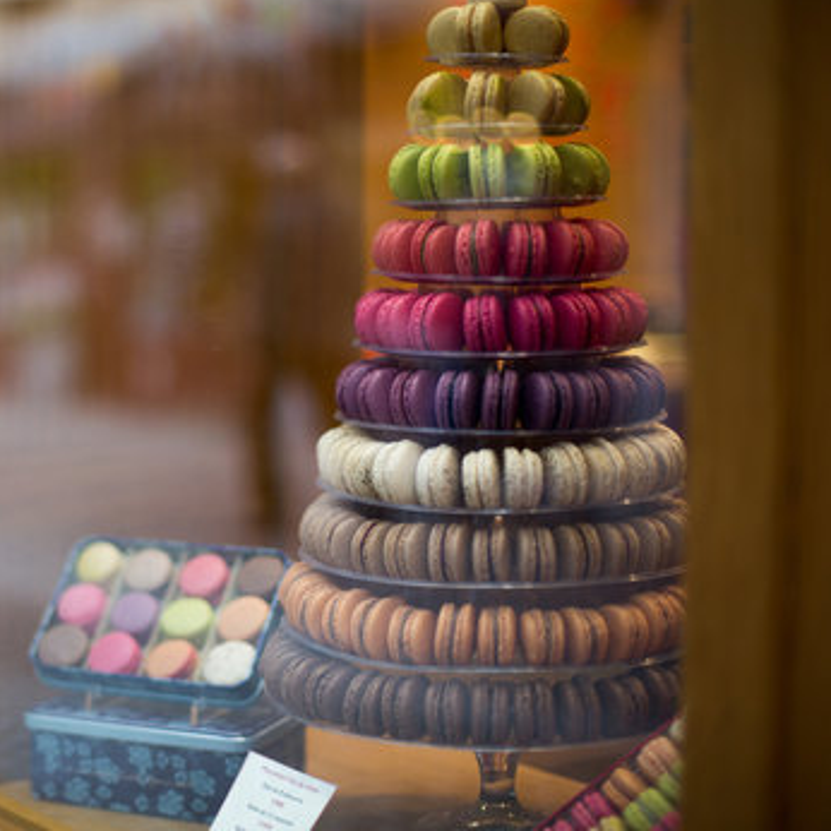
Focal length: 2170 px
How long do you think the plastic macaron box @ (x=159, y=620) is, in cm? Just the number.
19.0
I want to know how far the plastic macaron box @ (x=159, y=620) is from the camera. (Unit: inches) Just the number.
68.1
